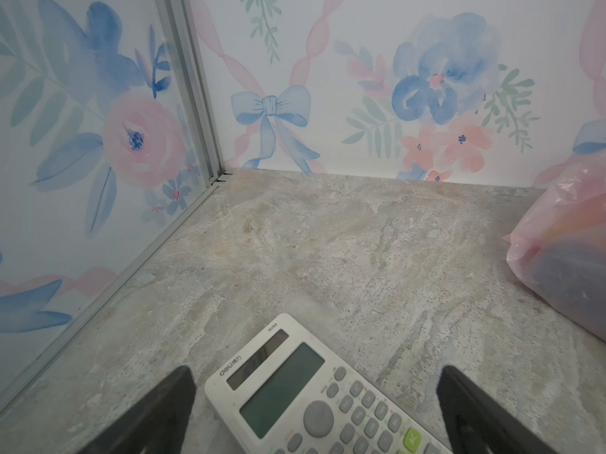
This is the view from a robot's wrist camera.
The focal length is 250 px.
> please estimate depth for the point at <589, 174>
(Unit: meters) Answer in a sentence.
The z-distance from the camera to the point at <589, 174> is 0.209 m.
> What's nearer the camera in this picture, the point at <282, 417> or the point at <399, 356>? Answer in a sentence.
Between the point at <399, 356> and the point at <282, 417>, the nearer to the camera turns out to be the point at <282, 417>.
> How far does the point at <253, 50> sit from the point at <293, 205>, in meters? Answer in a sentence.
The distance from the point at <293, 205> to the point at <253, 50> is 0.243 m.
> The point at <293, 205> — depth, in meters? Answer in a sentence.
The camera sees the point at <293, 205> at a depth of 0.378 m.
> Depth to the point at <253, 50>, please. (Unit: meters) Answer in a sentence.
The estimated depth of the point at <253, 50> from the camera is 0.414 m.
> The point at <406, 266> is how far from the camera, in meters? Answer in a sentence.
From where the picture was taken, the point at <406, 266> is about 0.271 m away.
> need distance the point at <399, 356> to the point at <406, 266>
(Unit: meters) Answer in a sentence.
Between the point at <399, 356> and the point at <406, 266>, the distance is 0.101 m.
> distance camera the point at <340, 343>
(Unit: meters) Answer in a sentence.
From where the picture was taken, the point at <340, 343> is about 0.206 m away.
